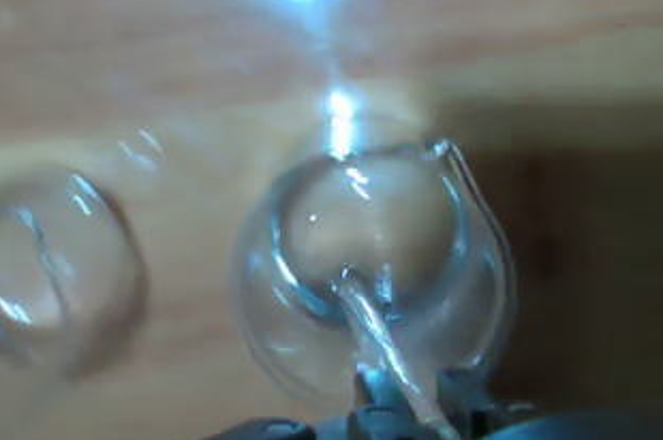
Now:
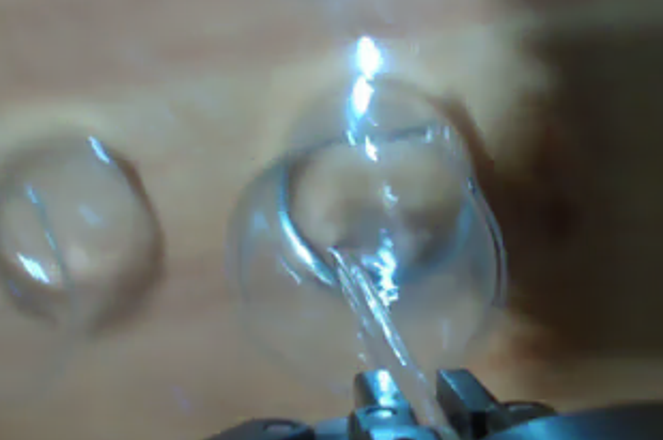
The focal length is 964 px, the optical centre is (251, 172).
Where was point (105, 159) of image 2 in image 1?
[92, 193]
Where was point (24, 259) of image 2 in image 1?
[1, 300]
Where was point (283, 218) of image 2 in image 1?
[276, 254]
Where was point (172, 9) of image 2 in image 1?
[161, 45]
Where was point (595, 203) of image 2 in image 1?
[575, 241]
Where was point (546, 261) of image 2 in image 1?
[528, 298]
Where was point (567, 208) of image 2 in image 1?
[548, 245]
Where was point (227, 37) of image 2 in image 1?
[216, 73]
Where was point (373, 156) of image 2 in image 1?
[359, 193]
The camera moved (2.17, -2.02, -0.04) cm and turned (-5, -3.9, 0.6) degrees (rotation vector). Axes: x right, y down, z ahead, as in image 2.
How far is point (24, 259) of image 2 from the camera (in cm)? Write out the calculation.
In image 1: (1, 300)
Lens distortion: small
Without the rotation = (1, 300) rotated by (5, 3.9, -0.6) degrees = (72, 216)
Shift in x = 72 − 24 = 48 px
Pixels from centre = 72 − 251 = -179 px
Depth = (focal length × move right − pixels from centre × move ahead) / shift = (964 × 2.17 − (-179) × (-0.04)) / 48 = (2091.88 − 7.16) / 48 = 2084.72 / 48 = 43.4 cm
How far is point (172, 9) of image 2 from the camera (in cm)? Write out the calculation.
In image 1: (161, 45)
Lens distortion: small
Without the rotation = (161, 45) rotated by (5, 3.9, -0.6) degrees = (224, -41)
Shift in x = 224 − 172 = 52 px
Pixels from centre = 224 − 251 = -27 px
Depth = (focal length × move right − pixels from centre × move ahead) / shift = (964 × 2.17 − (-27) × (-0.04)) / 52 = (2091.88 − 1.08) / 52 = 2090.8 / 52 = 40.2 cm
